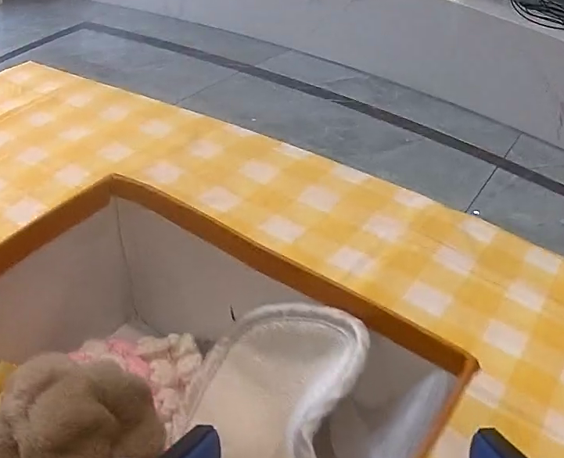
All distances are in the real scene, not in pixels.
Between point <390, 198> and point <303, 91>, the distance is 45 inches.
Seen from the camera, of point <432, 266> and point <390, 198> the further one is point <390, 198>.
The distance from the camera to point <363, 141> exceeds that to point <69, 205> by 43 inches.
